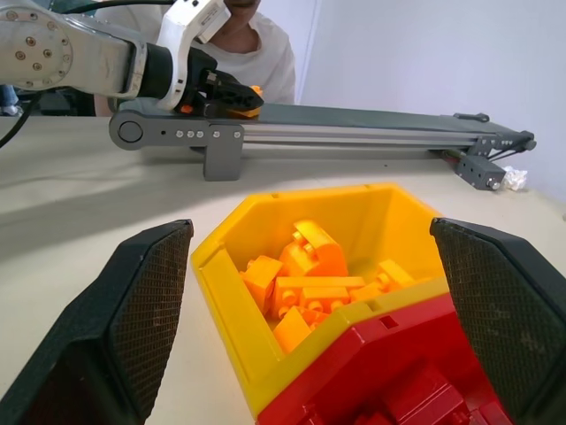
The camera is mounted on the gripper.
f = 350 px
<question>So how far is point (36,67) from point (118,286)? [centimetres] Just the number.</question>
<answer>26.6</answer>
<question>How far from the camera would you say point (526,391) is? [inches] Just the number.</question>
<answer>2.5</answer>
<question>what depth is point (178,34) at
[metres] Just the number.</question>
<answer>0.324</answer>
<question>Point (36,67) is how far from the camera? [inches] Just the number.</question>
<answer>9.8</answer>
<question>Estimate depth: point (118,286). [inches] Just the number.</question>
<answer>2.5</answer>
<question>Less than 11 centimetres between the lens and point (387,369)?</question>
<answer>No.</answer>
